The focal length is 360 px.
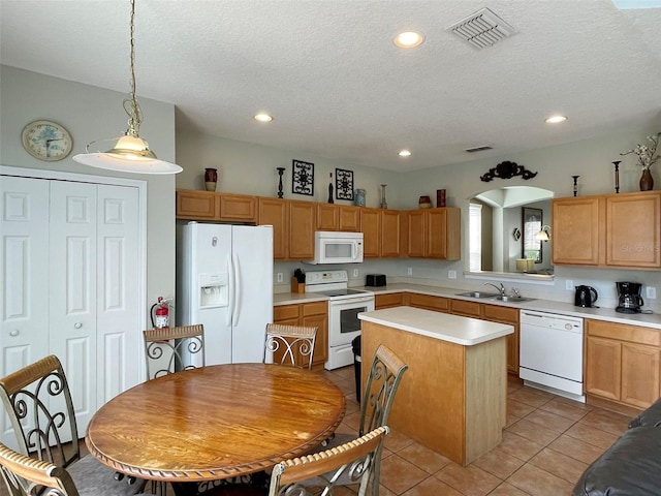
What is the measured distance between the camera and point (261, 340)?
11.8ft

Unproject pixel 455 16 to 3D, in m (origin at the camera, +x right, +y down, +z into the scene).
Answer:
(0.65, -1.20, 1.85)

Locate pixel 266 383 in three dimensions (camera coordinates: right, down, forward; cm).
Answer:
(-36, 76, 201)

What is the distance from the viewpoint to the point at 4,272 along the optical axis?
96.1 inches

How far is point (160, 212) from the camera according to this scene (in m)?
3.03

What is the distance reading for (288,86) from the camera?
107 inches

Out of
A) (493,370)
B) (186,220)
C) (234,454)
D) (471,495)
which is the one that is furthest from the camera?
(186,220)

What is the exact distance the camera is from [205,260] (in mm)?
3221

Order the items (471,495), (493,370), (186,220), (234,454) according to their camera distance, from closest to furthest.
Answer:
1. (234,454)
2. (471,495)
3. (493,370)
4. (186,220)

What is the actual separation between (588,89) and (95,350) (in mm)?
4264

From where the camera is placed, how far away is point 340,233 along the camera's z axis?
4699 millimetres

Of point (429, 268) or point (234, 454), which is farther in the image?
point (429, 268)

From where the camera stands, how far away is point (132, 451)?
134cm

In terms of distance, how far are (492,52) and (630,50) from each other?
814 millimetres

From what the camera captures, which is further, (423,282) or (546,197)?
(423,282)

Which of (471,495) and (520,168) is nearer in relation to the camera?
(471,495)

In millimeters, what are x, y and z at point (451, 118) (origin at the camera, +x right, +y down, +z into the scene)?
(1145, -1223, 3373)

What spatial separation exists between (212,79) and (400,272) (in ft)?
14.3

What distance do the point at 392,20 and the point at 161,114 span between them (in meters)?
2.10

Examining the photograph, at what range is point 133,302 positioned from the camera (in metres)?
2.93

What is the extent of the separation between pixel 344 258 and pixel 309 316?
3.23ft

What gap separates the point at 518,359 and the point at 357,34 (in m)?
3.67

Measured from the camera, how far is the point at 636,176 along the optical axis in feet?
12.0
